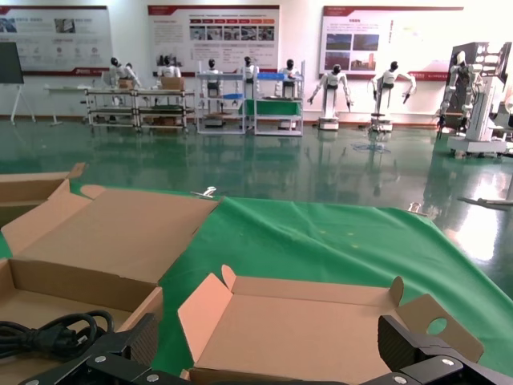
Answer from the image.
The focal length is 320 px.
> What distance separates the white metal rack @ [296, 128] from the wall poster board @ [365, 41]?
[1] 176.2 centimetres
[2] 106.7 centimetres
1
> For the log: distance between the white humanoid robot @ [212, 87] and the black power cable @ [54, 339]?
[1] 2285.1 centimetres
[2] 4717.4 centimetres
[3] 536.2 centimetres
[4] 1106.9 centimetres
3
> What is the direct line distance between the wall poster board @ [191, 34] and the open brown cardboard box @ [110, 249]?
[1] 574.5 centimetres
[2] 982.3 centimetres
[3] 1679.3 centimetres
1
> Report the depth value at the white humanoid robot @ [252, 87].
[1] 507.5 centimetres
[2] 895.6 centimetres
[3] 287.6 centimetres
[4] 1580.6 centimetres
1
